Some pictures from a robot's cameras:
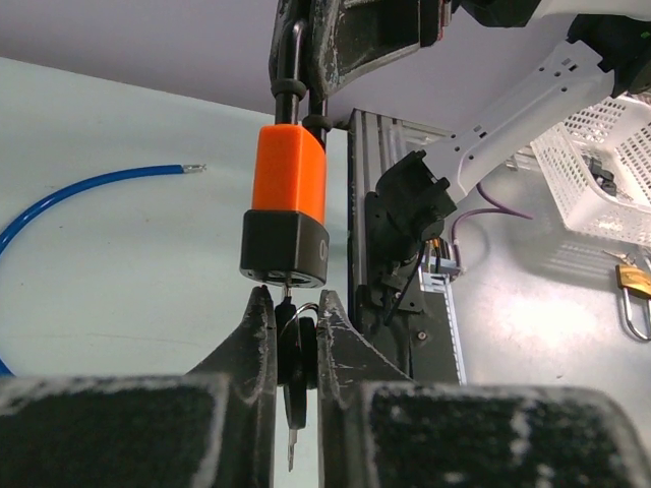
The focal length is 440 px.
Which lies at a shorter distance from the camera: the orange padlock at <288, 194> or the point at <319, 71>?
The orange padlock at <288, 194>.
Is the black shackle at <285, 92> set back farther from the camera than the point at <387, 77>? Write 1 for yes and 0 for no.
0
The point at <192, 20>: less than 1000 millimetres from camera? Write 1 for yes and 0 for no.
1
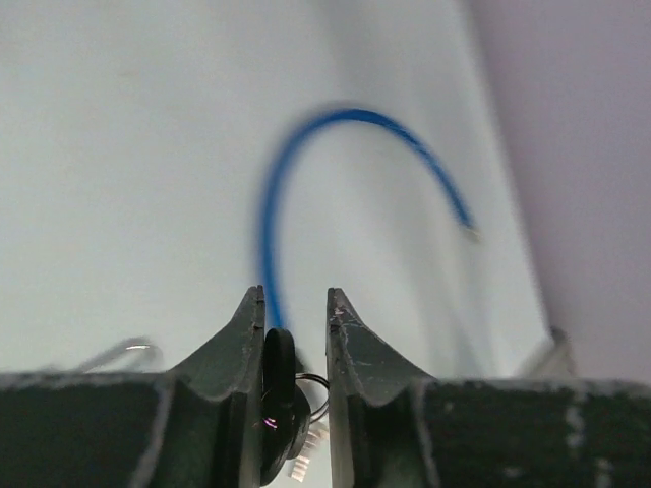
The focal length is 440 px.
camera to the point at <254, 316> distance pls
114 millimetres.
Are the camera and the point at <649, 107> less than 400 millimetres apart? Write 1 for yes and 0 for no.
0
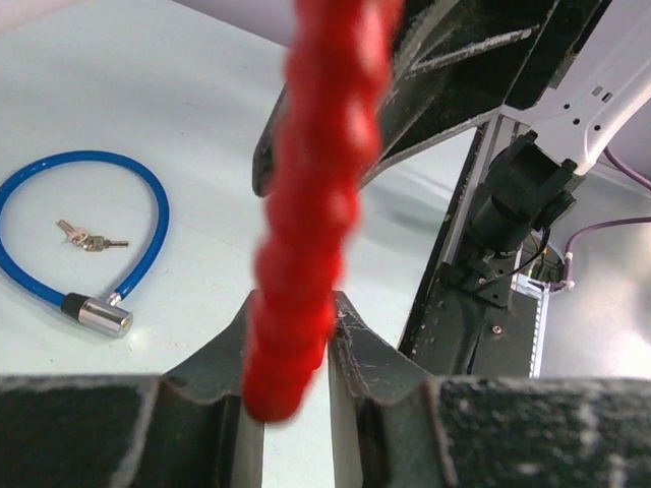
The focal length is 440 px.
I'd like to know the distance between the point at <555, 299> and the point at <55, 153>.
621 millimetres.
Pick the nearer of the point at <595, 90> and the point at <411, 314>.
The point at <595, 90>.
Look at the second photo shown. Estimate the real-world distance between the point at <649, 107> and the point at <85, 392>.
781 millimetres.
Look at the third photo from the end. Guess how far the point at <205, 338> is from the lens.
476 millimetres.
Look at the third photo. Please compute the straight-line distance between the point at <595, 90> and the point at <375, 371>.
434 millimetres.
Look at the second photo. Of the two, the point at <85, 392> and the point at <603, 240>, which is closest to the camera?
The point at <85, 392>.
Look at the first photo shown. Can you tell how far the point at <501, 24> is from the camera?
295 millimetres.
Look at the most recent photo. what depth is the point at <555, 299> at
526 millimetres.
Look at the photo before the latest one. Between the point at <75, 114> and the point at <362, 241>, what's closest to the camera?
The point at <75, 114>.
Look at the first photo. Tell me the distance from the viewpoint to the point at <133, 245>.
521 millimetres.
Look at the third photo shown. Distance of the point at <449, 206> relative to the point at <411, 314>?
191 millimetres.
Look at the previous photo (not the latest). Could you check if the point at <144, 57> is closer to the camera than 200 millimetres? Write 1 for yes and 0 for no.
0
